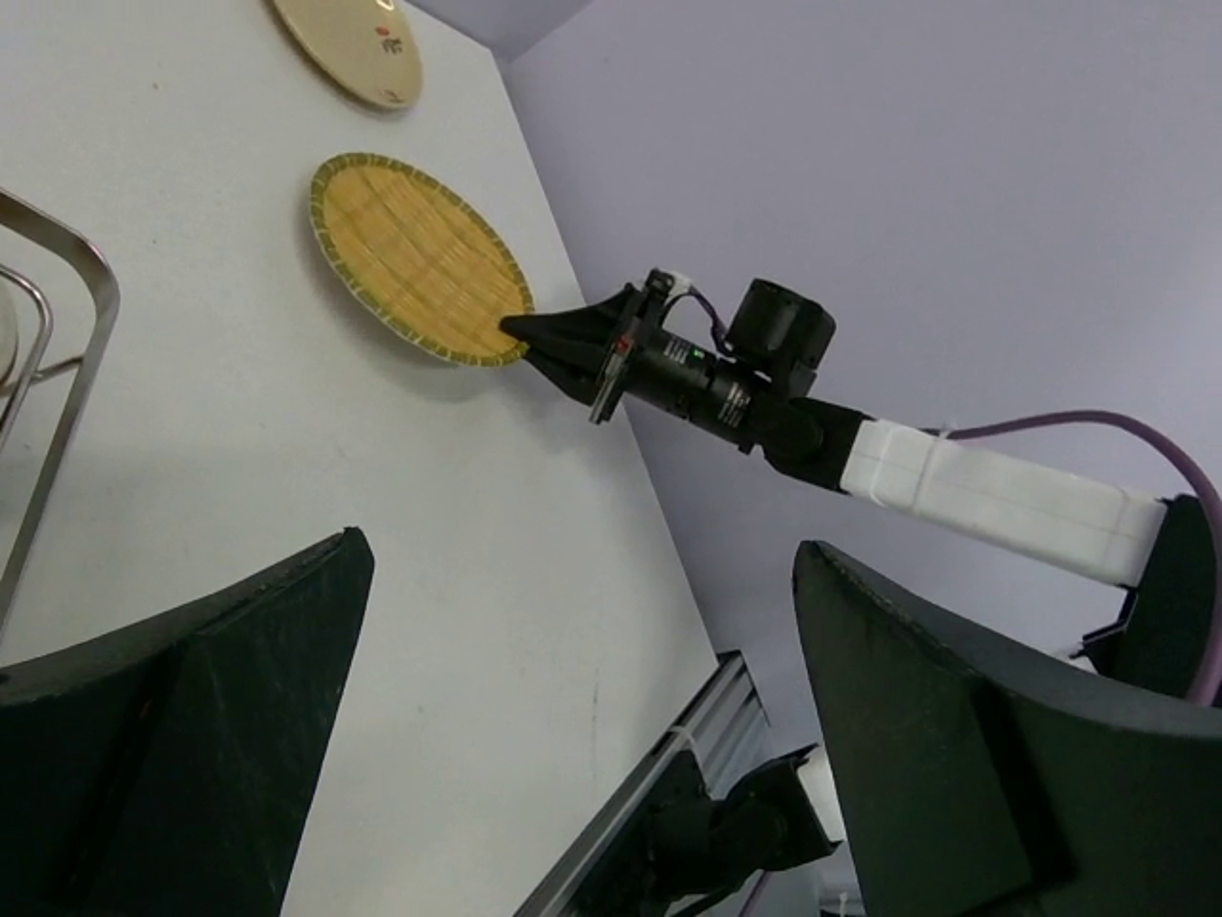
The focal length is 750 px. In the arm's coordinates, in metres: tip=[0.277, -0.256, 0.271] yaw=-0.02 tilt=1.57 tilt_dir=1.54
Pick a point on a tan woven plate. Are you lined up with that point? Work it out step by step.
Tan woven plate: pixel (409, 247)
Spot straight below the gripper: left of the picture
Offset right in the picture ~ 0.077 m
Offset up in the picture ~ 0.369 m
Picture right, in the arm's axes = (cos(yaw), sin(yaw)) = (cos(-0.02), sin(-0.02)) = (1.000, -0.020)
Picture up, in the arm's axes = (-sin(yaw), cos(yaw)) = (0.020, 1.000)
Move = offset right * picture right + offset up * picture up = 0.077 * (1.000, -0.020) + 0.369 * (0.020, 1.000) = (0.084, 0.367) m
New position = tip + move = (0.277, -0.256) + (0.084, 0.367) = (0.361, 0.111) m
Length of the move = sqrt(0.084**2 + 0.367**2) = 0.376 m
Lined up (within 0.02 m)? 0.376 >= 0.02, so no
